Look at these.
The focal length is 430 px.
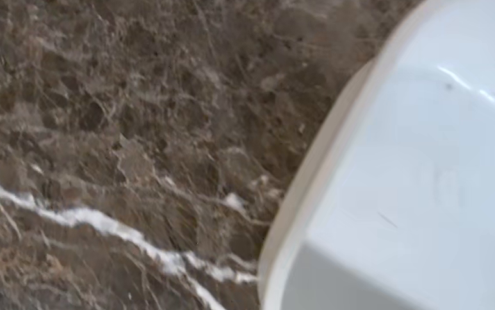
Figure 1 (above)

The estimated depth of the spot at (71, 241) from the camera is 19.0 centimeters.
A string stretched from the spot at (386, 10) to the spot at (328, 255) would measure 11.0 centimeters.
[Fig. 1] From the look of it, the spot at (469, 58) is 20.9 centimeters from the camera.
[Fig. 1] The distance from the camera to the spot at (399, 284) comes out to 21.9 centimeters.
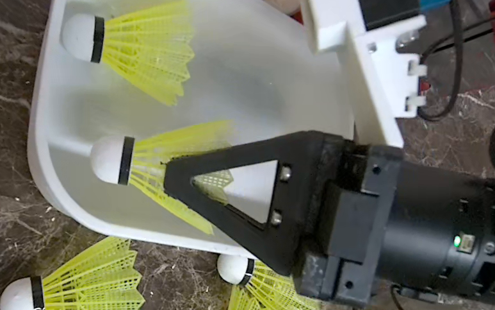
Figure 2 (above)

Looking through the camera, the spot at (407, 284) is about 21.5 centimeters away.
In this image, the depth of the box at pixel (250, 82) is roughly 38.4 centimeters.
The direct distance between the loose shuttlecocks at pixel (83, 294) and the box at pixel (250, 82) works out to 22.5 centimeters.
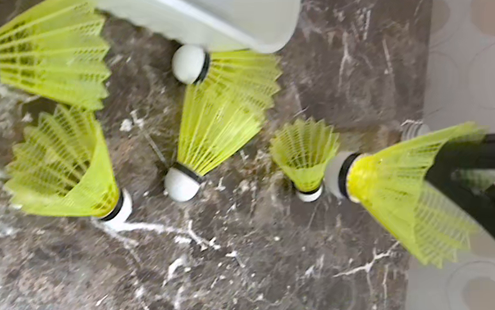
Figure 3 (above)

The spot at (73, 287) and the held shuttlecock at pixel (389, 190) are 19.8 centimeters apart.
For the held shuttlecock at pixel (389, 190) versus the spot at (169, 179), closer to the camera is the held shuttlecock at pixel (389, 190).
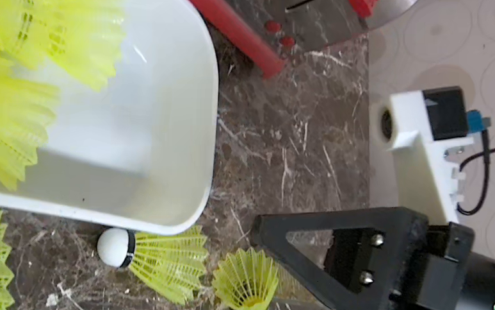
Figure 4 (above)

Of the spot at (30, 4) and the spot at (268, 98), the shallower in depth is the spot at (30, 4).
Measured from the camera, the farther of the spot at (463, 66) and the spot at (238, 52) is the spot at (463, 66).
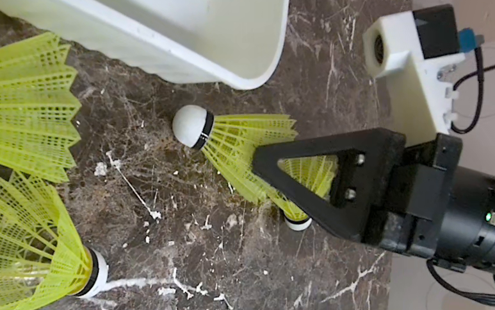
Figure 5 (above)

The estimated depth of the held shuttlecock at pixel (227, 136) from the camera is 29.2 centimeters.
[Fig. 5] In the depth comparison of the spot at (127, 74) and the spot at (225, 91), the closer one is the spot at (127, 74).
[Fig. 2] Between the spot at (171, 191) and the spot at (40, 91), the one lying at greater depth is the spot at (171, 191).
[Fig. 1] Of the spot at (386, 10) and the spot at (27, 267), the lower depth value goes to the spot at (27, 267).
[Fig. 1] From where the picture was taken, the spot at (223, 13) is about 20.6 centimeters away.
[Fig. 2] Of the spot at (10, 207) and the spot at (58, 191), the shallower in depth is the spot at (58, 191).
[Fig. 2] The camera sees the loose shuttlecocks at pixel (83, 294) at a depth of 22.4 centimeters.
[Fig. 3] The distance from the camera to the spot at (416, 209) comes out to 23.5 centimeters.
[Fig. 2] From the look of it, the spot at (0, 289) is 22.7 centimeters from the camera.
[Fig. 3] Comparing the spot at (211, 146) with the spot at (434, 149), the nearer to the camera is the spot at (434, 149).
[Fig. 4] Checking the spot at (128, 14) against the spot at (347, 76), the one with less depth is the spot at (128, 14).
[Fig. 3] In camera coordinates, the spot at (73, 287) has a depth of 26.5 centimeters.
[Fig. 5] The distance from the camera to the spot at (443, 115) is 29.5 centimeters.
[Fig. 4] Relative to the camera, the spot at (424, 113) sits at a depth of 29.3 centimeters.
